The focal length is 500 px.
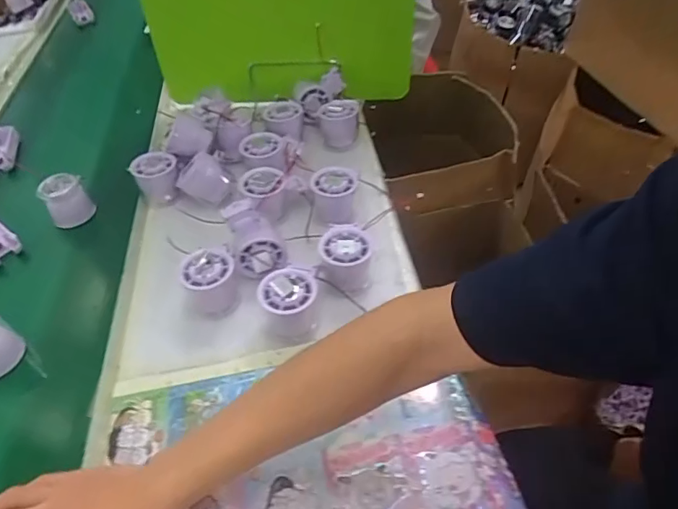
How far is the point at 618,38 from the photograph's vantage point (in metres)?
0.90

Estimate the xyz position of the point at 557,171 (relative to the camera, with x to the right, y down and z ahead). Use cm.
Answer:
(46.0, -17.5, 106.6)

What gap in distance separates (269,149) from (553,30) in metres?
1.01

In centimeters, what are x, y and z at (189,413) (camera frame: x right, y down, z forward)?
(-14.0, 14.8, 45.9)

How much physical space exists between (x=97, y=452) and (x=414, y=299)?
0.32 metres

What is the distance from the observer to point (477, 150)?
4.224ft

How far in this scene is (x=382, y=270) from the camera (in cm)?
56.5

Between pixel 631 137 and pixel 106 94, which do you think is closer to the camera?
pixel 631 137

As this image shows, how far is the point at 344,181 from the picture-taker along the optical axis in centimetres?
59.5

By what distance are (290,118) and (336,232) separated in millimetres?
247

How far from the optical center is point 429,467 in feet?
1.37

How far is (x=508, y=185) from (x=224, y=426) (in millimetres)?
753

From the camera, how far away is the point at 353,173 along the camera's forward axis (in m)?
0.61

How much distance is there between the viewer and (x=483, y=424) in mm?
457

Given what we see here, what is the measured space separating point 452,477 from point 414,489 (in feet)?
0.11

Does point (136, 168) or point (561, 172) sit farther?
point (561, 172)

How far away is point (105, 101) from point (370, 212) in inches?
38.52

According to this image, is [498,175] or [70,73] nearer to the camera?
[498,175]

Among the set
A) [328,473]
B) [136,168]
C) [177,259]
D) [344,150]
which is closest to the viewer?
[328,473]

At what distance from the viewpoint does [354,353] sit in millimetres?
346

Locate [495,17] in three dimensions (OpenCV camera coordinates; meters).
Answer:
(0.425, -0.643, 1.366)

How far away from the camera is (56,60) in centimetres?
118.7

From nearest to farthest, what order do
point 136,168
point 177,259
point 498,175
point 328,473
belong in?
point 328,473 < point 177,259 < point 136,168 < point 498,175
